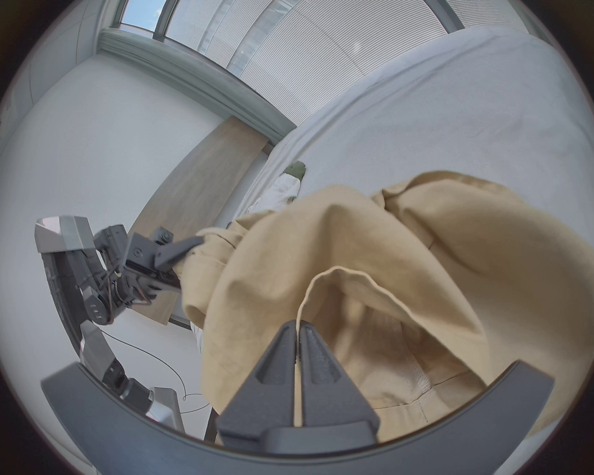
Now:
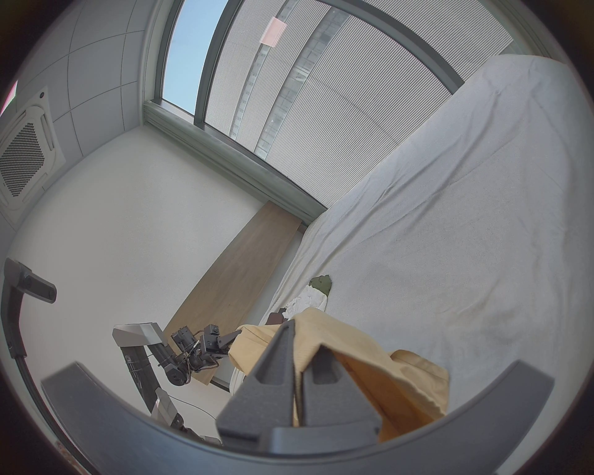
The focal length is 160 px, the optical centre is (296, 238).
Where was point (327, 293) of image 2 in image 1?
[300, 178]
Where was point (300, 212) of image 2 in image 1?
[268, 128]
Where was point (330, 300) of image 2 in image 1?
[304, 183]
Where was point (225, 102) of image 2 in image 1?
[193, 12]
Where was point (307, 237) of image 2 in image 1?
[276, 149]
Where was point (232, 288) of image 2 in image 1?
[186, 207]
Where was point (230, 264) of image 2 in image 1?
[184, 180]
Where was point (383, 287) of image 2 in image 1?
[380, 140]
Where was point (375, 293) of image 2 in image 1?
[369, 149]
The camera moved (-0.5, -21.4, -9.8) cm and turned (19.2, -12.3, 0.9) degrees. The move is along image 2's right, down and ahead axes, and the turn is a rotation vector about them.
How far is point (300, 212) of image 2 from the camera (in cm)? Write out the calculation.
Same point in image 1: (268, 128)
Lens distortion: too large to triangulate
Depth ≈ 148.3 cm
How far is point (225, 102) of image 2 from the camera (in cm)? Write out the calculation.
Same point in image 1: (193, 12)
Lens distortion: too large to triangulate
Depth ≈ 110.8 cm
